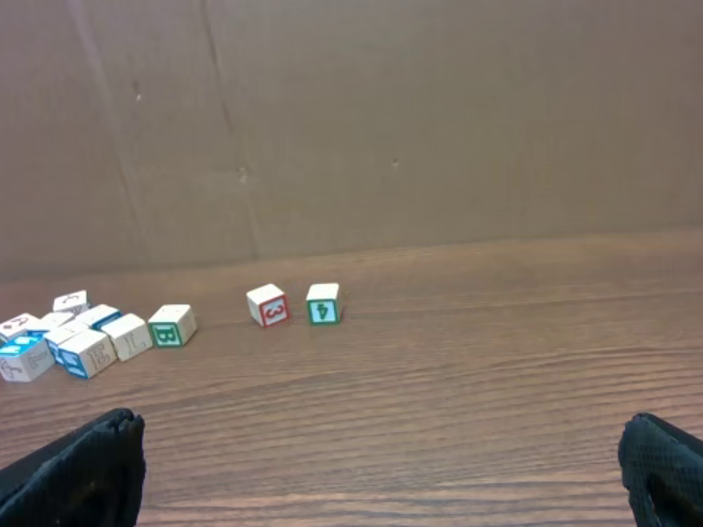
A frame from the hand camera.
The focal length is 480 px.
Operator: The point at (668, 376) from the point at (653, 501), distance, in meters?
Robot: 0.332m
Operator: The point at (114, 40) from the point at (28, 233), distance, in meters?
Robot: 0.294m
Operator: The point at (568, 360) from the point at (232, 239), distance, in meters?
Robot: 0.448m
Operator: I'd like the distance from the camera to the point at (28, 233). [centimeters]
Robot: 67.0cm
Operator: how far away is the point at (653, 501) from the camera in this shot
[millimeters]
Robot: 82mm
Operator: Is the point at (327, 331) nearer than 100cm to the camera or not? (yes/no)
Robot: Yes
